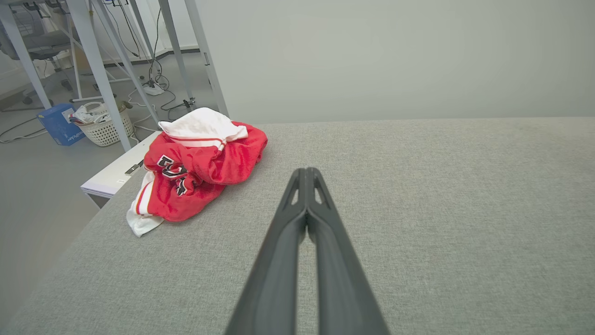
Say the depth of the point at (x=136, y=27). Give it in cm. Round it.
It's roughly 222 centimeters from the lens.

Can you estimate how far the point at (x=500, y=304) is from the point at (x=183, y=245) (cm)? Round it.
approx 31 centimeters

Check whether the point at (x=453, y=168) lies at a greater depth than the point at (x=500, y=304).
yes

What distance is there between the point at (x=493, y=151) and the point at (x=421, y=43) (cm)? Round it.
roughly 34 centimeters

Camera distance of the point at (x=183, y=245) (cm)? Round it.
Estimated at 25 centimeters.

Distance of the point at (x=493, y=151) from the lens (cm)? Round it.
About 32 centimeters from the camera.

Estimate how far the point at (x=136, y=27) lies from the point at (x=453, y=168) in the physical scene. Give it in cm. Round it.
About 299 centimeters.

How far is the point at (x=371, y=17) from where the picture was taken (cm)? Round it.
It's roughly 51 centimeters from the lens.

